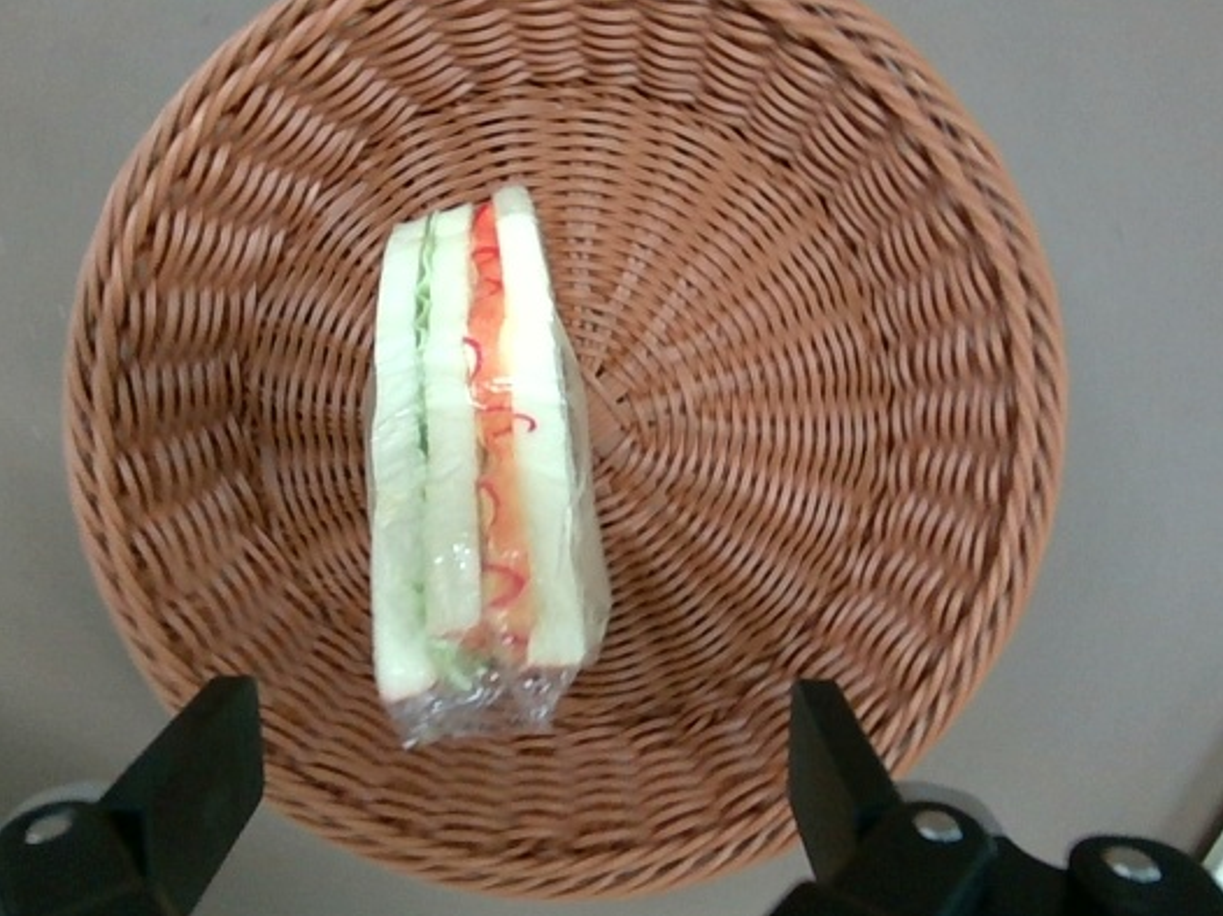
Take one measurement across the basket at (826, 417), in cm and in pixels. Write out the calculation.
Physical size ≈ 29.1 cm
Edge pixels: (149, 680), (975, 129)
Size in pixels = √((975 - 149)² + (680 - 129)²) = 993 px
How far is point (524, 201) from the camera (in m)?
0.27
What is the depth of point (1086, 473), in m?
0.33
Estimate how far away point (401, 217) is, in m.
0.30
